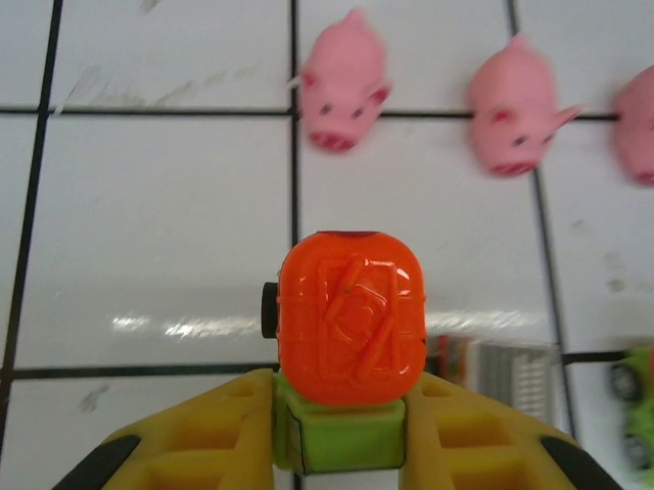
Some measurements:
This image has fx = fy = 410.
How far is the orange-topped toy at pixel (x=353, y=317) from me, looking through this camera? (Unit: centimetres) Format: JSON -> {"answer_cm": 6.3}
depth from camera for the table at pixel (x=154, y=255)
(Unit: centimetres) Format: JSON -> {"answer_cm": 15.0}
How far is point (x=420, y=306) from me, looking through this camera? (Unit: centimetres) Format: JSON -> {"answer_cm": 6.6}
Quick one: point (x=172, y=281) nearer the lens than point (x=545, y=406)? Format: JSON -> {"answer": false}
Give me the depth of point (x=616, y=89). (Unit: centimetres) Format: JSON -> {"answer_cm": 17.8}
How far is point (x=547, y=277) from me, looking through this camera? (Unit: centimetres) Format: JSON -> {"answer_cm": 15.7}
